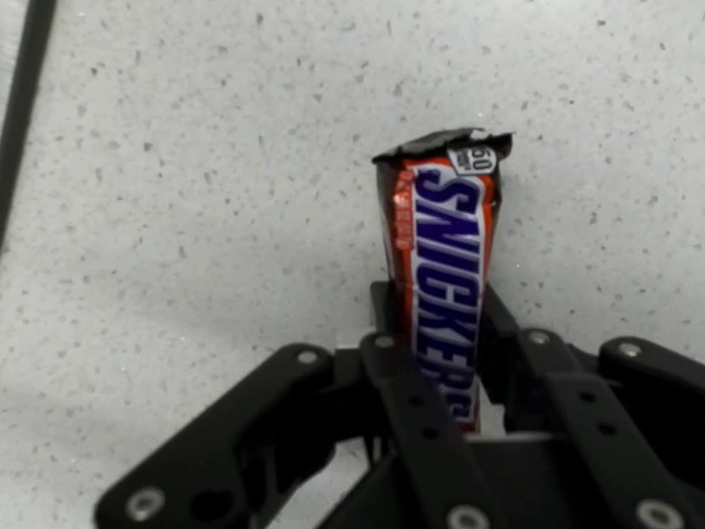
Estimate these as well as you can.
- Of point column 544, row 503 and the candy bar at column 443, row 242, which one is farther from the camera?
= candy bar at column 443, row 242
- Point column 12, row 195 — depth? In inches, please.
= 6.9
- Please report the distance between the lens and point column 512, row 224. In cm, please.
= 18.6
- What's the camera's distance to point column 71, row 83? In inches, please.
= 6.5
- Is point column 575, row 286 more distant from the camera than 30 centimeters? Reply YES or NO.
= NO
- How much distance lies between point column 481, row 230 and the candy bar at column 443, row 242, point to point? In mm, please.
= 10
